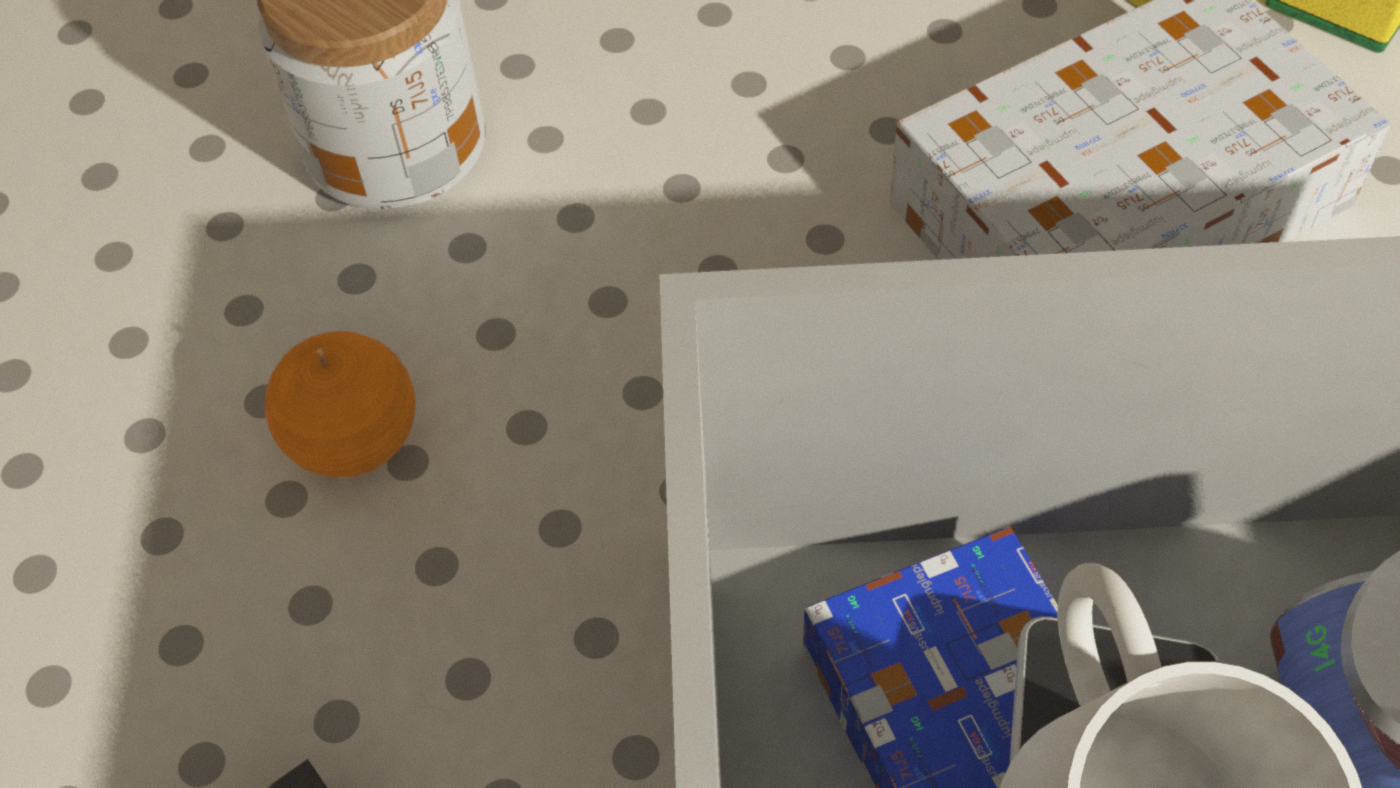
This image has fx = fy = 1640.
Looking at this photo, is the spot at (910, 397) farther from the camera than the box @ (1139, 141)? Return a boolean.
False
the depth at the mug @ (1170, 715)? (in centimetres) Digits only.
49.2
between the spot at (1340, 205) and the spot at (23, 758) which is further from camera
spot at (1340, 205)
Looking at this photo, what's the depth of the spot at (1059, 87)? (in centimetres) Digits only.
71.7
From the camera's point of view, is the spot at (1096, 447) or the spot at (1372, 150) farther away?
spot at (1372, 150)
